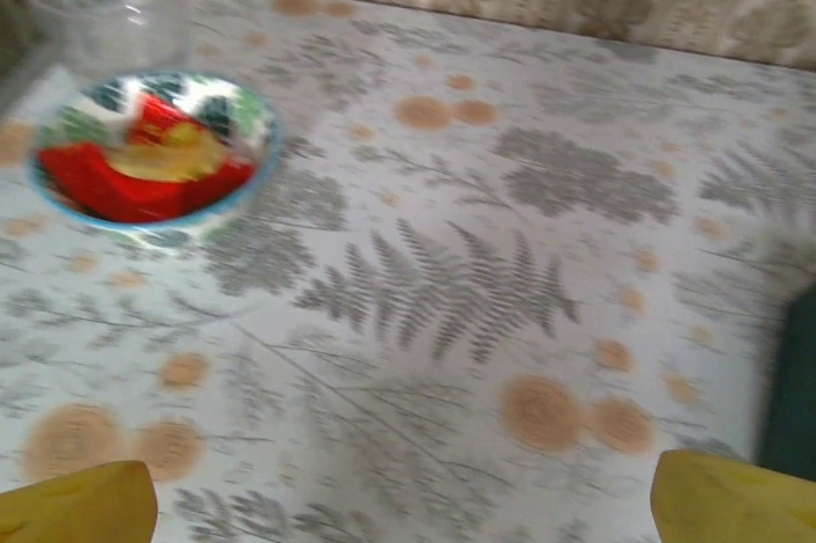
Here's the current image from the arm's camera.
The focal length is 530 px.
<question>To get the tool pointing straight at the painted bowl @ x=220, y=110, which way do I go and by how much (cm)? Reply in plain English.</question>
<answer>I'd say 10.4 cm to the left and 3.2 cm up.</answer>
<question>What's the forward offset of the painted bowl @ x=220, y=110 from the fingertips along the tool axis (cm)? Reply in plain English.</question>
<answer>25.6 cm forward.</answer>
